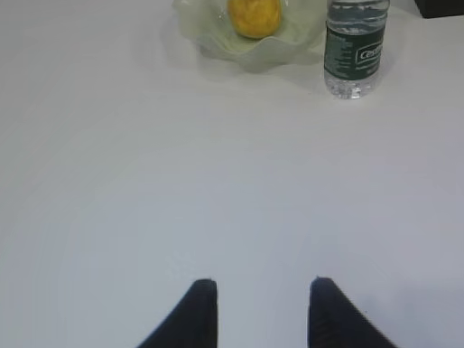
To point right at the bottle at (357, 14), I need to shift 0.092 m right and 0.080 m up.
Depth-wise, along the approach, the bottle at (357, 14) lies in front of the fingers by 0.350 m.
